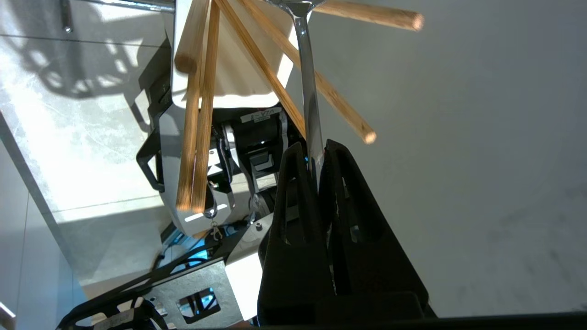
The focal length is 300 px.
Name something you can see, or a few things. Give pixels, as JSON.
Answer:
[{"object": "spoon", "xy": [308, 96]}, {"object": "chopsticks", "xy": [197, 114]}, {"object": "caddy", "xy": [229, 69]}]

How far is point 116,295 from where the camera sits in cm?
39.8

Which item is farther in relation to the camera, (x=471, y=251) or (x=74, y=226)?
(x=74, y=226)

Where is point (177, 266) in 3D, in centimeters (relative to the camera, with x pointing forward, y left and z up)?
(42.2, 16.0, -13.9)

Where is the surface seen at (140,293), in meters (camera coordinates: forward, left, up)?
(0.402, 0.203, -0.168)

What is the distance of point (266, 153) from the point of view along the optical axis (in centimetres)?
81.5

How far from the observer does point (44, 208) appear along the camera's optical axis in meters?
0.895

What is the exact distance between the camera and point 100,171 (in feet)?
2.907

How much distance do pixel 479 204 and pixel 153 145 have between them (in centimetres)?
62.2

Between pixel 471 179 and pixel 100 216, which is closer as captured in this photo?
pixel 471 179

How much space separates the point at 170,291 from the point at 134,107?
0.556 m

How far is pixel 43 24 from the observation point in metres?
0.589

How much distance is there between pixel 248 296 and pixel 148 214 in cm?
79.6

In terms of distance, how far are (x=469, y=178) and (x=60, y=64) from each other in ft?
2.639

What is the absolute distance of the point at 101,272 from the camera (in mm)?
1243

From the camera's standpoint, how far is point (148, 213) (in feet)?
3.630

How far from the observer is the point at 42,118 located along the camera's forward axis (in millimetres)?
714

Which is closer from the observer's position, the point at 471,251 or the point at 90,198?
the point at 471,251
